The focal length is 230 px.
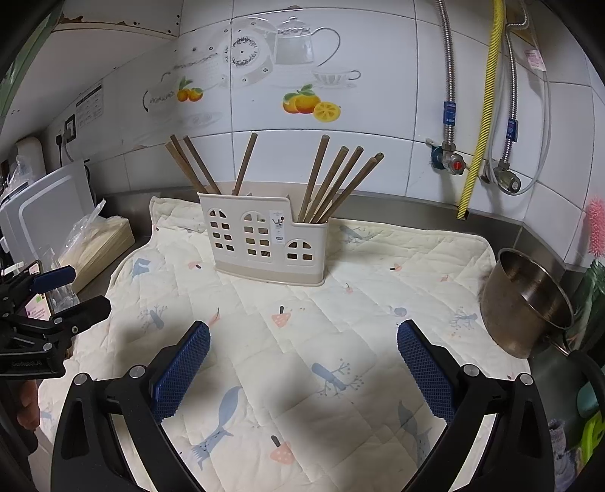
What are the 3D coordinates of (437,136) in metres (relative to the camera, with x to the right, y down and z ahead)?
(0.240, -0.213, 0.320)

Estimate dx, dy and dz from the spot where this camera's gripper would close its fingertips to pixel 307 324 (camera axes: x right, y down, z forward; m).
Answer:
(0.006, 0.051, 0.167)

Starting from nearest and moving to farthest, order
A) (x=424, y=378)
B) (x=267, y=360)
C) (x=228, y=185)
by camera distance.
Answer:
(x=424, y=378) → (x=267, y=360) → (x=228, y=185)

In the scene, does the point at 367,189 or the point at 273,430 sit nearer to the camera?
the point at 273,430

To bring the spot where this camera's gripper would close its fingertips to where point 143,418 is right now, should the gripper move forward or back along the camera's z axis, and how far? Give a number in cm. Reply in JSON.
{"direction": "back", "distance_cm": 8.6}

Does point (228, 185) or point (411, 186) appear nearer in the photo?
point (228, 185)

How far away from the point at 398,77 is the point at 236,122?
302 millimetres

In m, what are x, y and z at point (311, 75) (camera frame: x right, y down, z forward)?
(0.016, -0.305, 0.303)

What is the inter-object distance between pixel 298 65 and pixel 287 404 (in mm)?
483

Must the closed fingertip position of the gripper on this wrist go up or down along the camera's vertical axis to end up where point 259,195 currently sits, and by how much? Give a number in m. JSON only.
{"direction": "up", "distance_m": 0.134}

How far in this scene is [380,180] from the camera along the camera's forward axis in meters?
0.390

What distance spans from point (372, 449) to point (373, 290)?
0.781 ft

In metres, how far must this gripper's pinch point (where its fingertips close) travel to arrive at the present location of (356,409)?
0.147

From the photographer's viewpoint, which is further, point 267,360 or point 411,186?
point 411,186

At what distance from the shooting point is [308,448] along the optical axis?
6.41 inches

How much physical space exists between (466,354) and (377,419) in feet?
0.514

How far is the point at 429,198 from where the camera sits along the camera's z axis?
1.271 feet

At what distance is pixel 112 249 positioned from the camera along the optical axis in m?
0.411

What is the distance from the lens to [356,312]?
1.026ft

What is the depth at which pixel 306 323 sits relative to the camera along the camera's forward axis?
0.298m

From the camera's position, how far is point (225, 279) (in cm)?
37.0

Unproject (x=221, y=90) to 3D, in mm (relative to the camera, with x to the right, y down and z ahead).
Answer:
(-150, -309, 333)

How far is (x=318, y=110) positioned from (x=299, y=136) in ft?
0.192

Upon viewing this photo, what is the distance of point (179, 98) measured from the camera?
34.4cm

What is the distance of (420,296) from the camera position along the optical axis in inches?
13.25

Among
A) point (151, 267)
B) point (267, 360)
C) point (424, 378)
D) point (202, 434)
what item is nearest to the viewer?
point (424, 378)

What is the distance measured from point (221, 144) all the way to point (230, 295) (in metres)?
0.287
